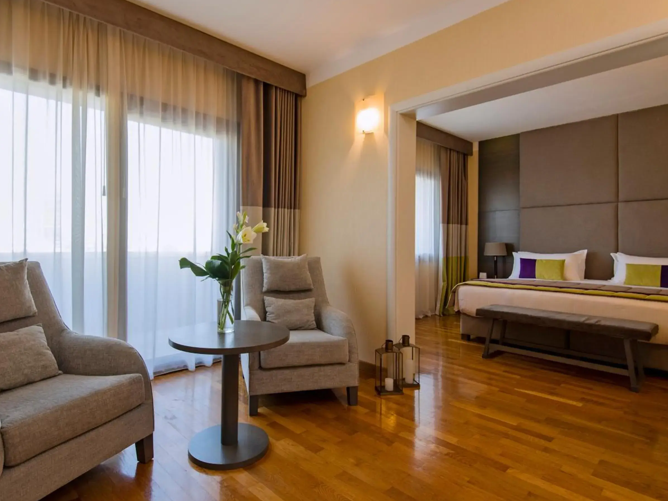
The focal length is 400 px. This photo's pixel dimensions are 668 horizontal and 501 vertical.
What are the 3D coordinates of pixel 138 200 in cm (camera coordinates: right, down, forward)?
(-152, -38, 302)

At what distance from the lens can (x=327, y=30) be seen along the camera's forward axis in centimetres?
324

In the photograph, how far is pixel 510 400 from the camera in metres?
2.99

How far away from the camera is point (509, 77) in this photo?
8.65ft

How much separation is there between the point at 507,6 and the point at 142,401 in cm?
315

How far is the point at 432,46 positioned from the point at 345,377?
2.46m

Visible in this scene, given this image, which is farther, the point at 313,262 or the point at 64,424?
the point at 313,262

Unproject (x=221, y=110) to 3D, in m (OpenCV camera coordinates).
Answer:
(-1.03, -1.27, 3.59)

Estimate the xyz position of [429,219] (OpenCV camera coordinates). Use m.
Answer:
(1.40, -0.46, 6.14)

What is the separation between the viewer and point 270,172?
12.6ft

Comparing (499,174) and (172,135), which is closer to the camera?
(172,135)

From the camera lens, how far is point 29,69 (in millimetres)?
2487

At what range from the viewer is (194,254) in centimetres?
340

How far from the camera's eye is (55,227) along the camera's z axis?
2579 mm

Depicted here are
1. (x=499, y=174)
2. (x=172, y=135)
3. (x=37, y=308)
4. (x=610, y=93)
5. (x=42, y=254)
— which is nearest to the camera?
(x=37, y=308)

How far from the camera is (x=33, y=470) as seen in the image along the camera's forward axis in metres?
1.41

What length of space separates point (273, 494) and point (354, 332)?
127 cm

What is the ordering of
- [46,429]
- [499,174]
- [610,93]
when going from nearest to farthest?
[46,429] < [610,93] < [499,174]

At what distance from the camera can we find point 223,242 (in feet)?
11.9

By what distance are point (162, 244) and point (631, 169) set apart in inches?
211

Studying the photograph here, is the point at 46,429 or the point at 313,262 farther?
the point at 313,262

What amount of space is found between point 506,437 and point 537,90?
11.9 ft

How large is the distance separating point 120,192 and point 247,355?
1.55m
